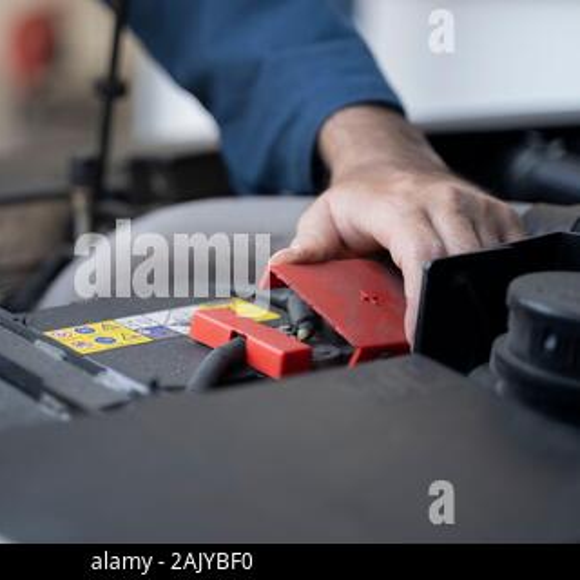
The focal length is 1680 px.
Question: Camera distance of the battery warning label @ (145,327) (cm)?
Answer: 92.0 cm

